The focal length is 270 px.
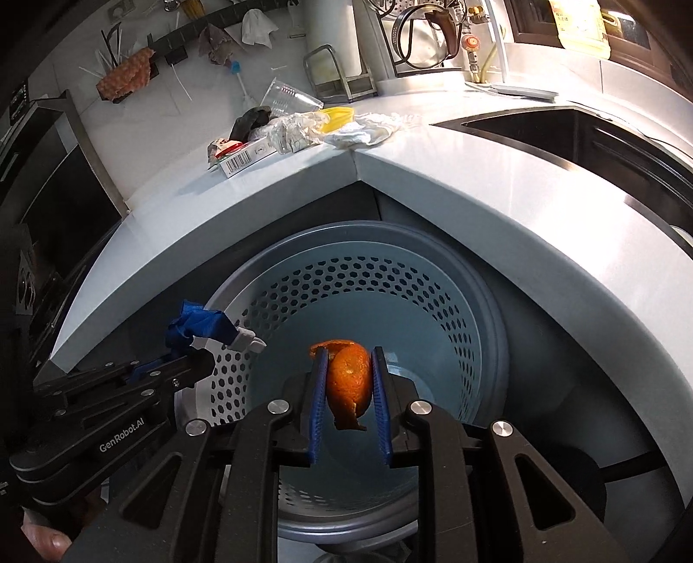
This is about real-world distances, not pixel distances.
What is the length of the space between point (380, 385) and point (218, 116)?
80.4cm

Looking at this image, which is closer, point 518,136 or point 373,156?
point 373,156

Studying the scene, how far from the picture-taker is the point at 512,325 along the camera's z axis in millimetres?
156

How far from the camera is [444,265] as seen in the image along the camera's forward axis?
0.650ft

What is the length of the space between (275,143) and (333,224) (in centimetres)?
14.0

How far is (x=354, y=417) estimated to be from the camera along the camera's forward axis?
0.098 meters

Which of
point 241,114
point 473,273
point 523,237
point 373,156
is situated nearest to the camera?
point 523,237

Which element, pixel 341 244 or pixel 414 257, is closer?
pixel 414 257

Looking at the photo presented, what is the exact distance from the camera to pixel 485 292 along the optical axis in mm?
160

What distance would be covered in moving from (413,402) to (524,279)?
3.60 inches

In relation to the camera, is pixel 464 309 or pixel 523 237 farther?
pixel 464 309

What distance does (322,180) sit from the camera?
240mm

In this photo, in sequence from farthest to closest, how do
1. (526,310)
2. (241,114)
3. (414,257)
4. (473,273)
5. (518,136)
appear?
(241,114)
(518,136)
(414,257)
(473,273)
(526,310)

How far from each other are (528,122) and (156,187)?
885mm

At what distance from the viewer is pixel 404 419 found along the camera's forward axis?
2.98 inches

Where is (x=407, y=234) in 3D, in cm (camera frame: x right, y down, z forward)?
(5.0, -5.2, 21.9)

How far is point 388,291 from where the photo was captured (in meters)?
0.292

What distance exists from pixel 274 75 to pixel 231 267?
0.664 m

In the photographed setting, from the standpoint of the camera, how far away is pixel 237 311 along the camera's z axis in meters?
0.264

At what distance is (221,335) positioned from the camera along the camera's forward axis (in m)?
0.148

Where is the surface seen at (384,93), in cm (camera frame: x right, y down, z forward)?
(8.5, -47.5, 49.1)

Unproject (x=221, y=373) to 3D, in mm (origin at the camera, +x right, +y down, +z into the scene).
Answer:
(-130, 79, 241)

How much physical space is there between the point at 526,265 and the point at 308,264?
0.715 ft
